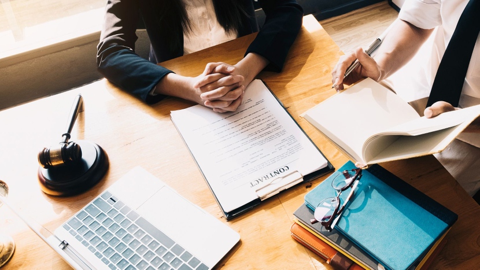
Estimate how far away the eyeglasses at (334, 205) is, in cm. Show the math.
Endpoints: (360, 168), (324, 228)
Actual span ≈ 13.6 cm
Span in pixels = sqrt((360 - 324)^2 + (228 - 168)^2) = 70 px
Focal length ≈ 290 px
Depth = focal length * actual span / span in pixels = 290 * 13.6 / 70 = 56.3 cm
